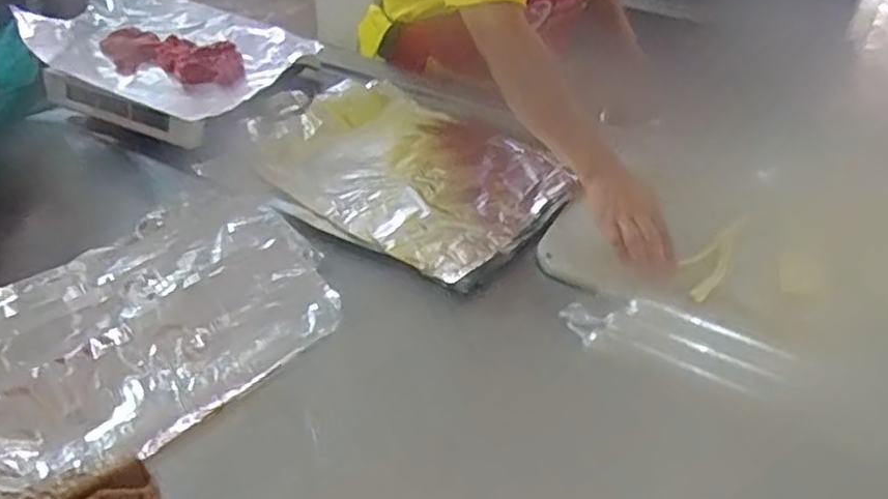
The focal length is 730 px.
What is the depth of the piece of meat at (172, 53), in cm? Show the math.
Endpoints: (100, 48), (244, 68)
True size ≈ 22.8 cm
Size in the image = √((244 - 100)² + (68 - 48)²) = 145 px
Distance from the camera = focal length × true size / size in the image = 730 × 22.8 / 145 = 114.8 cm
